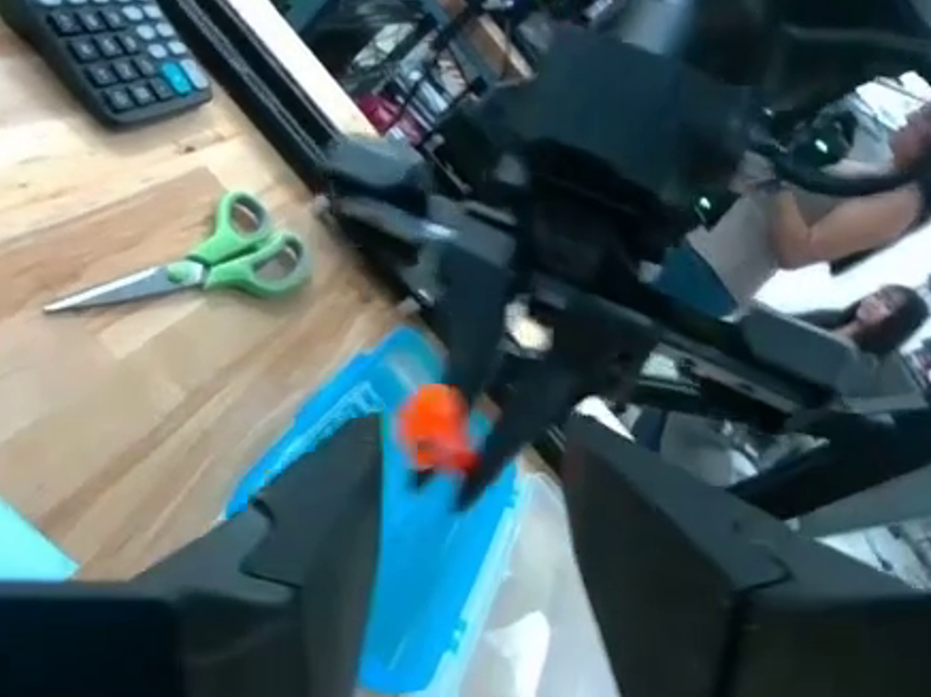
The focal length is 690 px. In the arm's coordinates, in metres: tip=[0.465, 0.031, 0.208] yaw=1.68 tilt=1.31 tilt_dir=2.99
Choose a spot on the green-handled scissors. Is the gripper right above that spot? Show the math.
Green-handled scissors: at (197, 271)
Going straight down, the gripper lands: below the image
Gap right in the image: about 0.005 m
Gap up in the image: about 0.265 m
Image right, in the arm's axes = (cos(yaw), sin(yaw)) = (cos(1.68), sin(1.68)) = (-0.109, 0.994)
Image up, in the arm's axes = (-sin(yaw), cos(yaw)) = (-0.994, -0.109)
Move = gap right * image right + gap up * image up = 0.005 * (-0.109, 0.994) + 0.265 * (-0.994, -0.109) = (-0.264, -0.024) m
Goal = tip + move = (0.465, 0.031) + (-0.264, -0.024) = (0.201, 0.007) m
Length of the move = sqrt((-0.264)^2 + (-0.024)^2) = 0.265 m
Lined up (within 0.02 m)? 0.265 >= 0.02, so no
